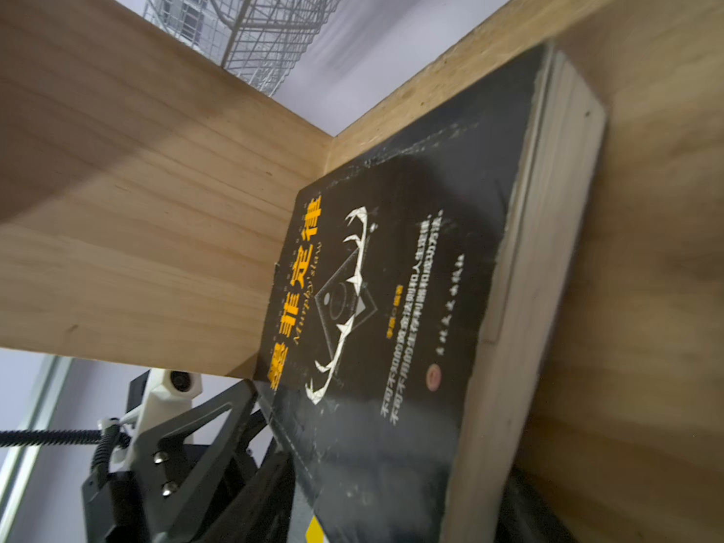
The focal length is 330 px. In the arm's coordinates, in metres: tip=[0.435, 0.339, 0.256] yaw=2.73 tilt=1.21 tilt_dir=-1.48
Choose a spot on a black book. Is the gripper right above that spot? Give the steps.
Black book: pixel (424, 264)
Going straight down, the gripper lands at: (384, 469)
Error right in the image ≈ 0.028 m
Error up in the image ≈ 0.048 m
Image right, in the arm's axes = (cos(yaw), sin(yaw)) = (cos(2.73), sin(2.73)) = (-0.916, 0.400)
Image up, in the arm's axes = (-sin(yaw), cos(yaw)) = (-0.400, -0.916)
Move = error right × image right + error up × image up = 0.028 × (-0.916, 0.400) + 0.048 × (-0.400, -0.916) = (-0.045, -0.033) m
Target = tip + move = (0.435, 0.339) + (-0.045, -0.033) = (0.390, 0.306) m
Distance to move = √((-0.045)² + (-0.033)²) = 0.056 m
Lined up (within 0.02 m)? 0.056 ≥ 0.02, so no
